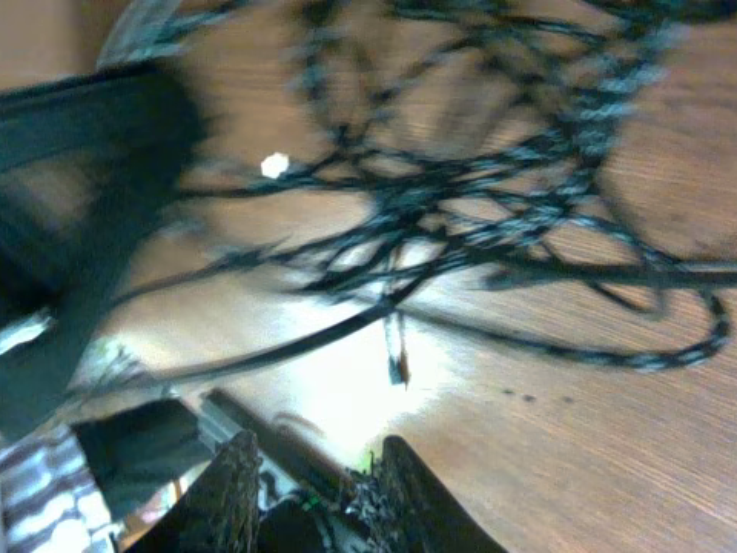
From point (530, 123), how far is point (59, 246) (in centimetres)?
23.9

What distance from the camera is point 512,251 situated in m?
0.29

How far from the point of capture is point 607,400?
272mm

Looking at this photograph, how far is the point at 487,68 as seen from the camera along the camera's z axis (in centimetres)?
27.9

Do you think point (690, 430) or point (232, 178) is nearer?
point (690, 430)

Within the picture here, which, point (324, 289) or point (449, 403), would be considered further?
point (324, 289)

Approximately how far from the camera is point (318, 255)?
0.40 m

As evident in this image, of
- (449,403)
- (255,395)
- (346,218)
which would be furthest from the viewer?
(255,395)

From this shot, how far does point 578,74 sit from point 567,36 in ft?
0.06

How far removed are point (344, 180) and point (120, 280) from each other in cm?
27.2

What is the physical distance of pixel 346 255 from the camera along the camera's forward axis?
1.245ft

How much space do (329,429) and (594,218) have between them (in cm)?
28.3

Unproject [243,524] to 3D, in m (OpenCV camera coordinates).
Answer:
(-0.021, 0.041, 0.080)

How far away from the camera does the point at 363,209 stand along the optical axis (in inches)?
14.16

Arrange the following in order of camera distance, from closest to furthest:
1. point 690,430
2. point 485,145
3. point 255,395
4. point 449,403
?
point 690,430 < point 485,145 < point 449,403 < point 255,395

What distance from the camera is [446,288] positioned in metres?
0.33

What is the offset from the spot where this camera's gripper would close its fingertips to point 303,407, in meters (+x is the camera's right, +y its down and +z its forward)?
(-0.052, 0.086, 0.361)

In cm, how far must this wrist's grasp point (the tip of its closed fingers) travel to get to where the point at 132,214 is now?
6.5

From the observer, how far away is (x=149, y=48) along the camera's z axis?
517 millimetres

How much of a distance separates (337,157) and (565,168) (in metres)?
0.16

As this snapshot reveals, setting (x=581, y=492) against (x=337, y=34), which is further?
(x=337, y=34)

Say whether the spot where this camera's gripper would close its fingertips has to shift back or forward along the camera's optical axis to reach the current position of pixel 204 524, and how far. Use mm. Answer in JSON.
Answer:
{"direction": "back", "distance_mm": 36}

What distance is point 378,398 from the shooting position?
387 millimetres

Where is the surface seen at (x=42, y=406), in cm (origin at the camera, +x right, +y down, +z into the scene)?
(-7.1, 2.8, 10.2)

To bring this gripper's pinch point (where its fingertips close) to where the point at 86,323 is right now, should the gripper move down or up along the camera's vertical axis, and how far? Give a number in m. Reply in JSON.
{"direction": "up", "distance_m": 0.024}

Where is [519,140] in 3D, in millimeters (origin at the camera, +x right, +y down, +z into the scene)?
(81, -73, 276)

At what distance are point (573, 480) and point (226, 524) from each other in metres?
0.28
